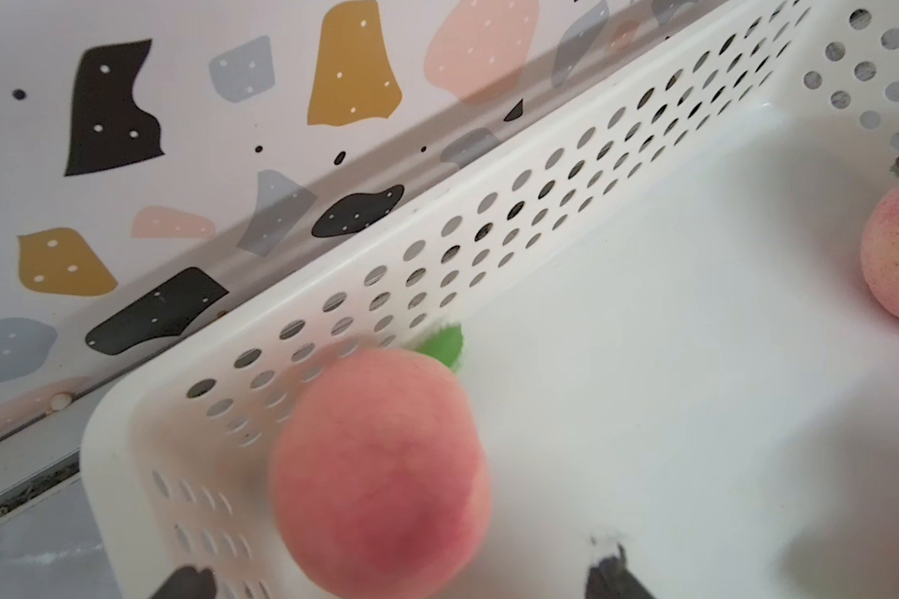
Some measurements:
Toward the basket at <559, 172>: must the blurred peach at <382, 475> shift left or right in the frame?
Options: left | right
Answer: right
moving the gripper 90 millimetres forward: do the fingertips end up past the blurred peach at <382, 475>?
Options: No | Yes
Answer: Yes
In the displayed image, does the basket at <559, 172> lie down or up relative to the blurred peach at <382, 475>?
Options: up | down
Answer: up
